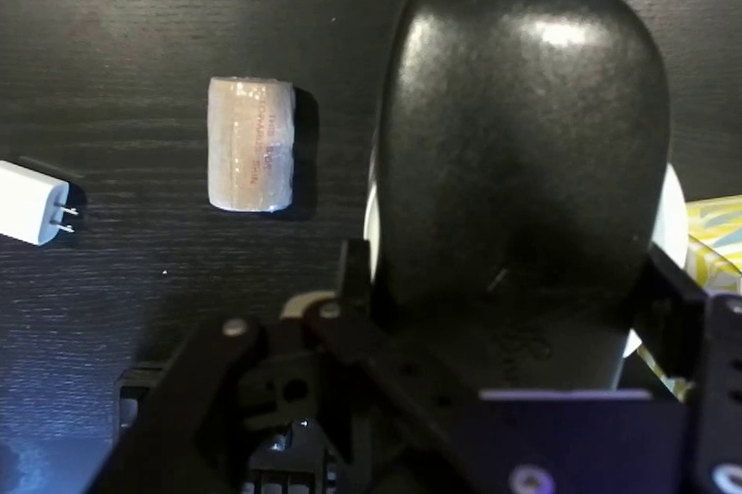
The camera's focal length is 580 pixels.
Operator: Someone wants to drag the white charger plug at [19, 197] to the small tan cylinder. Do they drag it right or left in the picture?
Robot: right
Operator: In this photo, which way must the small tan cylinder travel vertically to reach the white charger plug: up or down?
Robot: down
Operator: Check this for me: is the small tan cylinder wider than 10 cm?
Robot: No.
